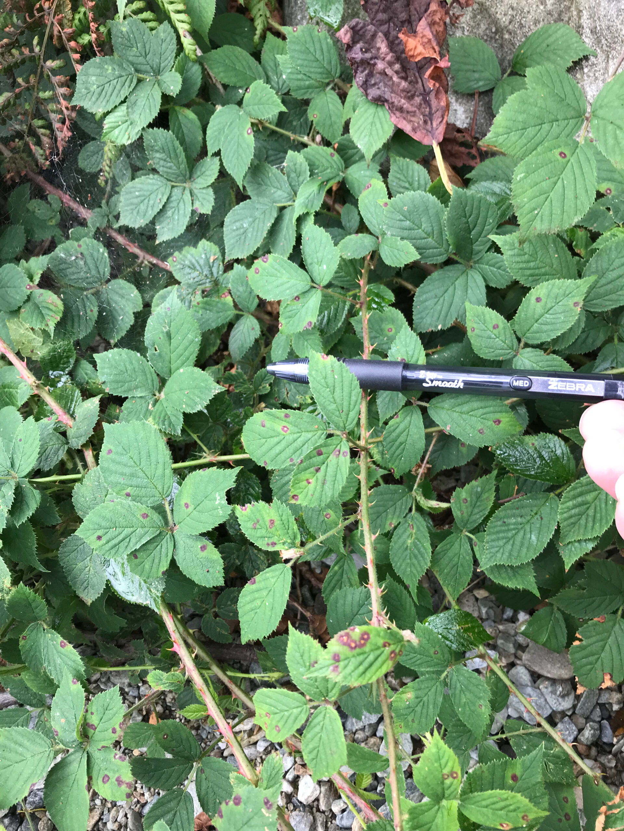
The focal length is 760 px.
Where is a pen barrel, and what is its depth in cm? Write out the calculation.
Pixel: (513, 382)
Edge pixels: (403, 376), (622, 389)
Span in the image = sqrt((622 - 403)**2 + (389 - 376)**2) = 219 px
Actual span ~ 7.3 cm
Distance = focal length * actual span / span in the image = 760 * 7.3 / 219 = 25.3 cm
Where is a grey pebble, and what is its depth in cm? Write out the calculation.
Pixel: (547, 662)
Edge pixels: (524, 652), (573, 673)
Span in the image = sqrt((573 - 524)**2 + (673 - 652)**2) = 53 px
Actual span ~ 2.2 cm
Distance = focal length * actual span / span in the image = 760 * 2.2 / 53 = 31.5 cm
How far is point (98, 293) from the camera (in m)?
0.348
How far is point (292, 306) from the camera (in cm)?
28.4
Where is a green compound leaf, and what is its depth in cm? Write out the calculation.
Pixel: (539, 112)
Edge pixels: (496, 146), (576, 82)
Span in the image = sqrt((576 - 496)**2 + (146 - 82)**2) = 102 px
Actual span ~ 3.3 cm
Distance = focal length * actual span / span in the image = 760 * 3.3 / 102 = 24.6 cm
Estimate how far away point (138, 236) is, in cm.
35.7
